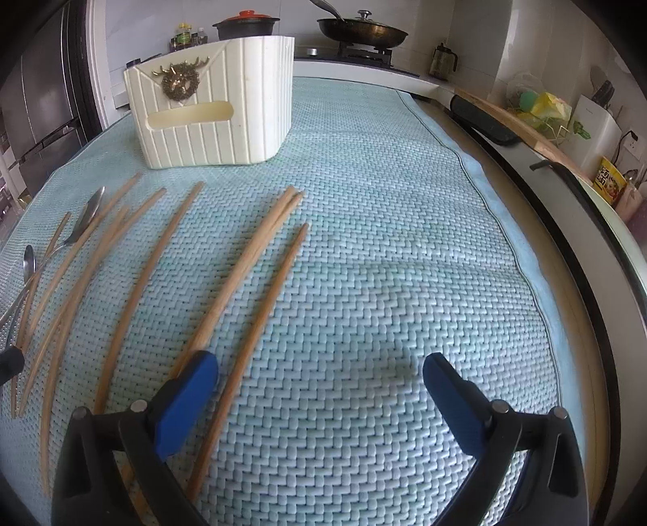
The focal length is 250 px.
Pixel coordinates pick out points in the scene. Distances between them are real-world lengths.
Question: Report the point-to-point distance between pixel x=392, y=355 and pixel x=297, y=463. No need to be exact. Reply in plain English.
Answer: Estimated: 72 mm.

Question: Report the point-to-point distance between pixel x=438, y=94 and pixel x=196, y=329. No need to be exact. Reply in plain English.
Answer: Estimated: 750 mm.

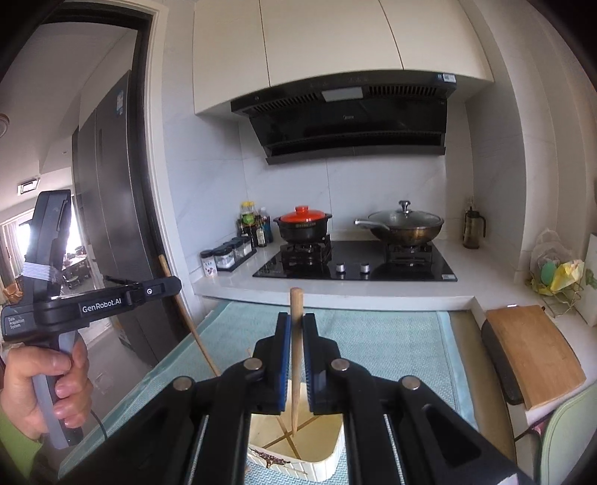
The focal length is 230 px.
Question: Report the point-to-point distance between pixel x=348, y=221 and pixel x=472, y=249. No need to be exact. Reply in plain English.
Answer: Estimated: 663 mm.

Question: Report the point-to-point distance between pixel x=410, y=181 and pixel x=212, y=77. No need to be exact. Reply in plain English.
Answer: Estimated: 1062 mm.

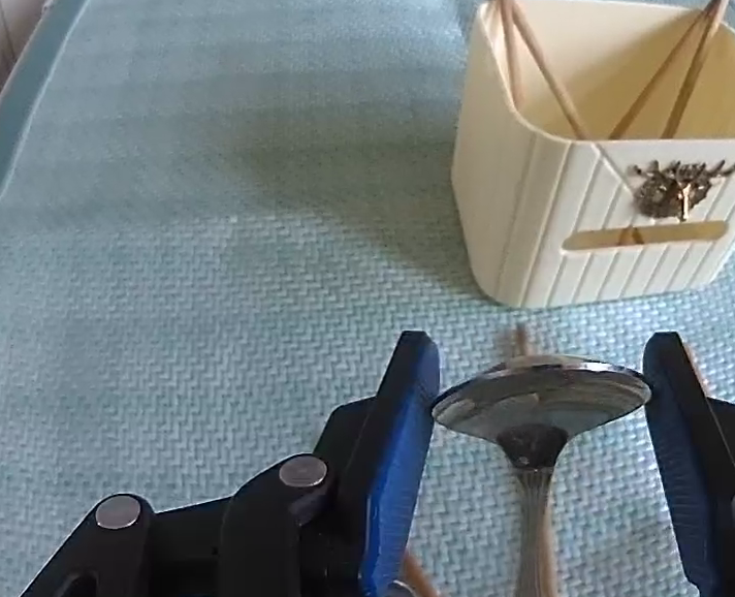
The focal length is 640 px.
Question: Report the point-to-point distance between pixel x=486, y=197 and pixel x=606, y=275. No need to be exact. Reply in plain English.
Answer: Estimated: 79 mm.

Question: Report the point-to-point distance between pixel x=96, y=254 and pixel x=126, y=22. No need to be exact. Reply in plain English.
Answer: Estimated: 272 mm.

